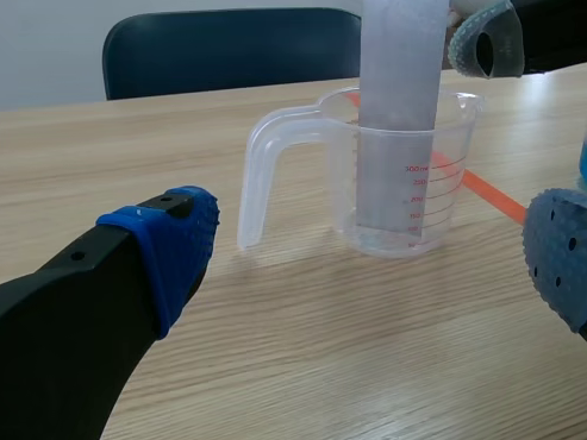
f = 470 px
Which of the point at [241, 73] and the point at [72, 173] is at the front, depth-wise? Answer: The point at [72, 173]
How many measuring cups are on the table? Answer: There is one measuring cup.
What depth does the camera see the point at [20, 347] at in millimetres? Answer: 71 mm
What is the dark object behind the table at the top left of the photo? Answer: It looks like the back of a dark blue chair.
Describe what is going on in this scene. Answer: A clear plastic measuring cup with red markings sits on a light wood table, with a tall, pale, translucent object standing in it. Black gripper parts with blue and clear textured coverings reach in from the sides. An orange-red strip runs across the table behind the cup.
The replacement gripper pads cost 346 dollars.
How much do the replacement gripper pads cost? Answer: 346 dollars
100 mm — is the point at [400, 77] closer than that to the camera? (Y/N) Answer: N
